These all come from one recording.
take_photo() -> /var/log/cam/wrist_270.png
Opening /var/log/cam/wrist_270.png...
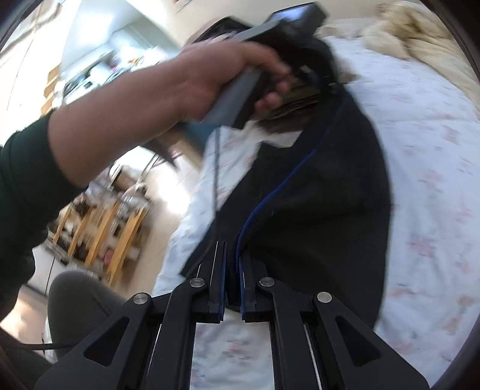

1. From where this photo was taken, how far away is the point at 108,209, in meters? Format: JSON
{"result_m": 1.420}
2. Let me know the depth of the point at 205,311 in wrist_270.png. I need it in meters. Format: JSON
{"result_m": 0.065}
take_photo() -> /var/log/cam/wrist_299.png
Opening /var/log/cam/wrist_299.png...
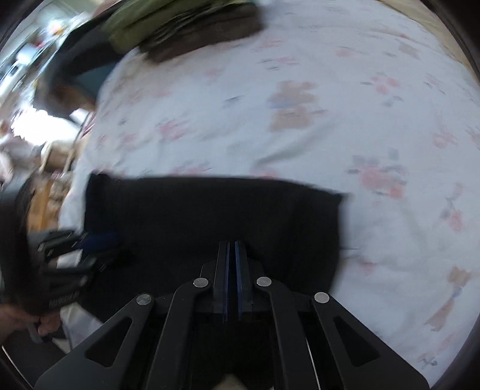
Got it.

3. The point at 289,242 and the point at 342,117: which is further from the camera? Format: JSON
{"result": "point at 342,117"}
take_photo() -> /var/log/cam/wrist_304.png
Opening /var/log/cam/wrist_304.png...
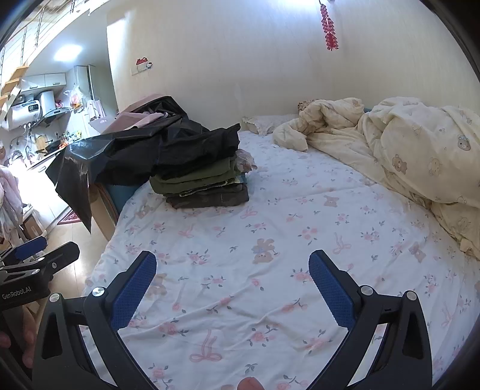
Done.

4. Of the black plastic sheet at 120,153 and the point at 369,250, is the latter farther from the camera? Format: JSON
{"result": false}
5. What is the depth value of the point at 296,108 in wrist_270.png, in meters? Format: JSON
{"result_m": 0.407}
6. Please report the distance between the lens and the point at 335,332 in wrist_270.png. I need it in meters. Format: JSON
{"result_m": 0.045}
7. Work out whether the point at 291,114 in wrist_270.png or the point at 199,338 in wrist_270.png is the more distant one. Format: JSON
{"result": "point at 291,114 in wrist_270.png"}
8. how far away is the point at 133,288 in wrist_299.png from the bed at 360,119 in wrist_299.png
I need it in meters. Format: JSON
{"result_m": 0.276}
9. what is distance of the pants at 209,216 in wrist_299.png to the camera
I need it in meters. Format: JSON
{"result_m": 0.136}
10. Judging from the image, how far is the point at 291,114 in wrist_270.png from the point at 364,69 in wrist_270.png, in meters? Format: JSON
{"result_m": 0.400}
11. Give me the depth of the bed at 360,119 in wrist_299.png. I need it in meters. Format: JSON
{"result_m": 0.129}
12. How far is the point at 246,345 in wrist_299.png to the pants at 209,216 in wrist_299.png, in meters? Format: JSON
{"result_m": 0.103}
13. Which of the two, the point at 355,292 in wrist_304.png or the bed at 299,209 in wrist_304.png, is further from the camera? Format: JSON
{"result": "bed at 299,209 in wrist_304.png"}
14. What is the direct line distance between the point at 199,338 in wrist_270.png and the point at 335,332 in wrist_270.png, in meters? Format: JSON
{"result_m": 0.297}
